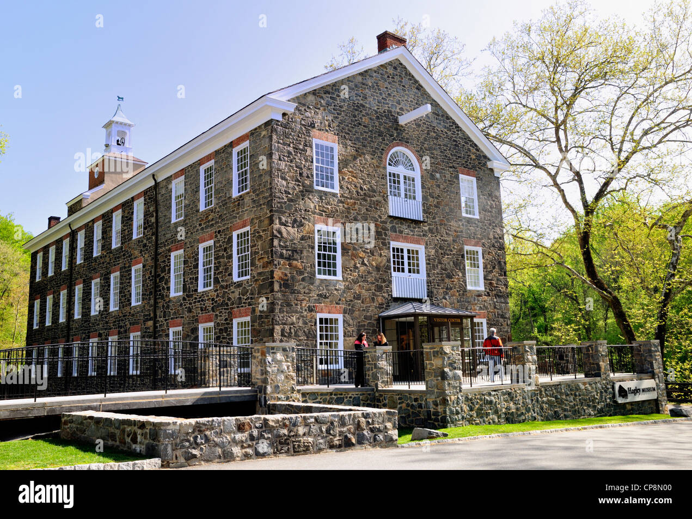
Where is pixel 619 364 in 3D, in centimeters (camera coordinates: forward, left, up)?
(2255, -1090, -416)

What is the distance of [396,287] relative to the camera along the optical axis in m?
20.5

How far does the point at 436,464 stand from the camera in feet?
27.4

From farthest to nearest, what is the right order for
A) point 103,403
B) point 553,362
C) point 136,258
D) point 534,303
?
point 534,303 > point 136,258 > point 553,362 > point 103,403

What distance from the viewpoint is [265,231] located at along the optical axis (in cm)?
1804

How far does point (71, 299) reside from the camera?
3179 cm

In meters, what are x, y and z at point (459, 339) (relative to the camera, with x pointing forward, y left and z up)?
(20.98, -4.22, -2.94)

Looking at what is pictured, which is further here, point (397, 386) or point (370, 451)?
point (397, 386)

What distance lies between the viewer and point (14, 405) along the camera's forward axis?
11.1 m

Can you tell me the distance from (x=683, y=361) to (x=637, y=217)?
1262cm

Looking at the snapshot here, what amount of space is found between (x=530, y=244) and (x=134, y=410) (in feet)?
83.1

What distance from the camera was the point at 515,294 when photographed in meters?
49.9

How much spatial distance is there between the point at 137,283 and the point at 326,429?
1796 cm

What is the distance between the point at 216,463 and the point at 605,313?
133 ft

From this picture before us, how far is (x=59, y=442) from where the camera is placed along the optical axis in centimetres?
1070

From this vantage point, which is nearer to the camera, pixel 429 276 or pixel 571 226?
pixel 429 276

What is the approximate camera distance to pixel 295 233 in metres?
18.2

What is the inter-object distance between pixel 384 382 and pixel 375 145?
30.1 feet

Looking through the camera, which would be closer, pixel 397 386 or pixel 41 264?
pixel 397 386

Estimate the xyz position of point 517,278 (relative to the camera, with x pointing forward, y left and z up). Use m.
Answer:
(42.64, -12.92, -1.43)

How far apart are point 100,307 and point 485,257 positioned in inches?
748

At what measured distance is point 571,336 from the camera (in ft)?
114
